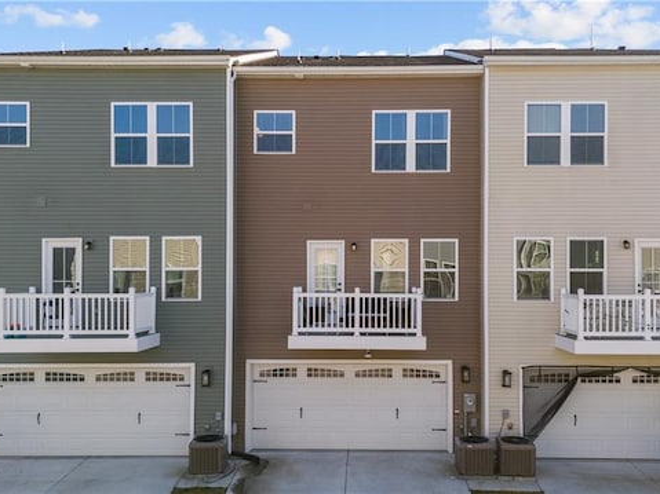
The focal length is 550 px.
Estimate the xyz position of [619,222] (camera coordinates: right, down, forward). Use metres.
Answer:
(5.95, -0.51, 11.01)

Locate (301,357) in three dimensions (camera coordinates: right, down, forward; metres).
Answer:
(-0.61, 2.33, 11.66)

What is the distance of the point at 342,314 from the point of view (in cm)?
1110

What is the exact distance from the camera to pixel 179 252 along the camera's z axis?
1163 centimetres

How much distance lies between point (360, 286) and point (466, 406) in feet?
10.9

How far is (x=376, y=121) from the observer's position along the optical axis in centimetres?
1178

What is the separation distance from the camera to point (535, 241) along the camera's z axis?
36.6ft

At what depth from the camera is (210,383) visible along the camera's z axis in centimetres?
1145

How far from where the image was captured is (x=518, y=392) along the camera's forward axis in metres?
11.1

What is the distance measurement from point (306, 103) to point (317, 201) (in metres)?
2.12

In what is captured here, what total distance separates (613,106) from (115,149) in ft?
34.2

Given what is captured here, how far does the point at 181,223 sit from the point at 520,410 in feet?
26.3

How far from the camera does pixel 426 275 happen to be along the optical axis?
1159 centimetres

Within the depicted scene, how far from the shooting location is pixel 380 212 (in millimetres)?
11656

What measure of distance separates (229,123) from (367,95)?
2.98 meters

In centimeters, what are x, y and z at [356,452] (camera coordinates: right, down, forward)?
(56, 434, 1160)

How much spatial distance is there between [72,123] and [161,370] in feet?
18.1

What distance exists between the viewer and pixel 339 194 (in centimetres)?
1172
